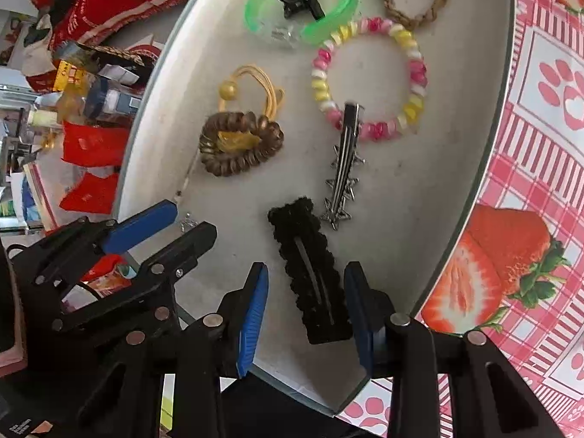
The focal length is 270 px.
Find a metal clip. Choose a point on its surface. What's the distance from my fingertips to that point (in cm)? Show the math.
Where the fingertips would meet: at (306, 276), depth ≈ 12.9 cm
Metal clip: at (343, 183), depth ≈ 12.8 cm
Ahead = object depth - fingertip depth = 12.8 - 12.9 = -0.1 cm
Right of the fingertips ≈ 1.8 cm
Down from the fingertips ≈ -4.7 cm
Straight-line distance = √(ahead² + right² + down²) = √((-0.1)² + 1.8² + (-4.7)²) = 5.0 cm
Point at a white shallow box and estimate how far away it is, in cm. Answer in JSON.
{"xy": [420, 183], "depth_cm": 12.0}
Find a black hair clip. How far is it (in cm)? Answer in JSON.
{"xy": [315, 283], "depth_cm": 13.8}
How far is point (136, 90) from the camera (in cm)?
47.6
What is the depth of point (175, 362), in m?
0.06
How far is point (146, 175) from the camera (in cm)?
18.7
